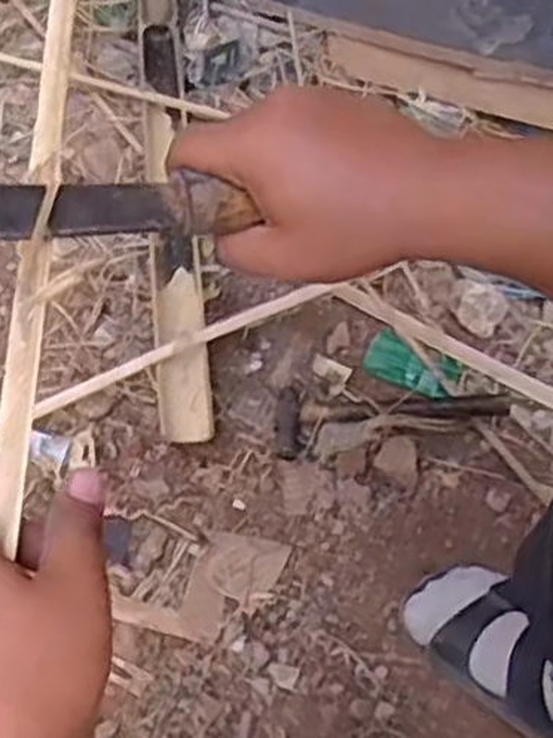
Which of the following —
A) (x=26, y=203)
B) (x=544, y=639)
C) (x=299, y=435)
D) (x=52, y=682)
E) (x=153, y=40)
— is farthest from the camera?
(x=153, y=40)

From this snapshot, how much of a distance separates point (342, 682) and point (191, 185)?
541mm

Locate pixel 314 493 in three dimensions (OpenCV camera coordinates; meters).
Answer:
(0.035, 0.117, 0.906)

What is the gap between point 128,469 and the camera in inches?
36.29

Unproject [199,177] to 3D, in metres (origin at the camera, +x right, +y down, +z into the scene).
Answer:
(-0.035, -0.087, 0.401)

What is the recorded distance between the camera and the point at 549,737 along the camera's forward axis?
765mm

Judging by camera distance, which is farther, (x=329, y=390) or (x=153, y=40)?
(x=153, y=40)

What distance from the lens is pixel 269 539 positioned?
0.887 m

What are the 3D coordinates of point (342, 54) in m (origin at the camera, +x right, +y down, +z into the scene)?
(0.092, -0.438, 1.216)

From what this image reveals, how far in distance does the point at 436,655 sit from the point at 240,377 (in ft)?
1.090

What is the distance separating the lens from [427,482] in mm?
926

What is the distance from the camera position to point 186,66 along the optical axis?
4.004 ft

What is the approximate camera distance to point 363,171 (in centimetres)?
38.7

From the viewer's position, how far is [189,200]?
1.313 feet

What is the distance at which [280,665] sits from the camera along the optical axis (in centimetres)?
81.0

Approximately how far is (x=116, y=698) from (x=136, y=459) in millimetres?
228

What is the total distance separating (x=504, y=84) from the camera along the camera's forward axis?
110.9 cm

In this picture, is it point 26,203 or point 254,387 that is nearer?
point 26,203

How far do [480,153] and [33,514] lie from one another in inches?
26.19

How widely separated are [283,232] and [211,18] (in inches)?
39.31

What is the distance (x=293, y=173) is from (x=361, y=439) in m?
0.568

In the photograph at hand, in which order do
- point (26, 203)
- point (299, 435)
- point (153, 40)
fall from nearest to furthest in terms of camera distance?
point (26, 203) → point (299, 435) → point (153, 40)

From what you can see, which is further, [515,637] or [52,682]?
[515,637]
